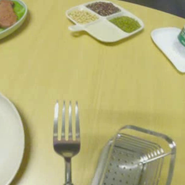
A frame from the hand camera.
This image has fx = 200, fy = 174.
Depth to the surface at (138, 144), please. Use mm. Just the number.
279
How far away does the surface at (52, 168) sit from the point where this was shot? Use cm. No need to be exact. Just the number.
29
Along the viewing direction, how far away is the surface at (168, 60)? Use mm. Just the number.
439
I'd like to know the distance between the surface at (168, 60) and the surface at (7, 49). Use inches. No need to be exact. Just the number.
14
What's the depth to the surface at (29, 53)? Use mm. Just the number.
404
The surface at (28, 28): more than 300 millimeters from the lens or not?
Yep
